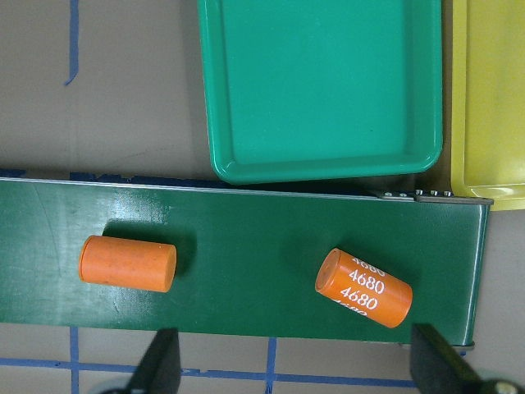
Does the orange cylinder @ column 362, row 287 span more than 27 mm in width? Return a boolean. True
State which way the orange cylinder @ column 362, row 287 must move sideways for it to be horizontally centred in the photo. left
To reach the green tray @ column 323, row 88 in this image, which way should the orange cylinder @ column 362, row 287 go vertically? up
